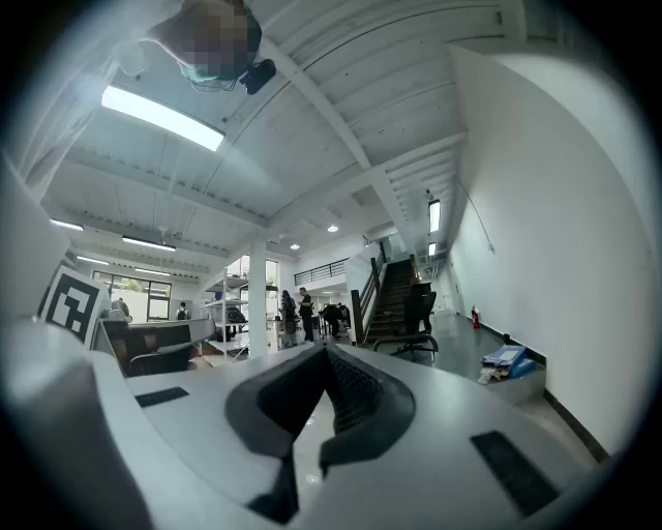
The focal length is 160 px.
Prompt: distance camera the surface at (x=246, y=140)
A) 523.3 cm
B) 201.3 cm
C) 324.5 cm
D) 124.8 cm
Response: D

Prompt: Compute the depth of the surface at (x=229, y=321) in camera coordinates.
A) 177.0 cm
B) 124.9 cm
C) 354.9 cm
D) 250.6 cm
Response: D

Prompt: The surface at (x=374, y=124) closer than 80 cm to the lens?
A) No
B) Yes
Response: A

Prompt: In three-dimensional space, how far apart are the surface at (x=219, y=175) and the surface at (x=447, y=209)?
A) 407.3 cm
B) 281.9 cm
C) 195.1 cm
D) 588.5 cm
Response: A

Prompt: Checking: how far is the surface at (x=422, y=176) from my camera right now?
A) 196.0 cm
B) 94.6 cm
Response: A

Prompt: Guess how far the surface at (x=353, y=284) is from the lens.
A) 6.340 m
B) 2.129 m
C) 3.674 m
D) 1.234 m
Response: C

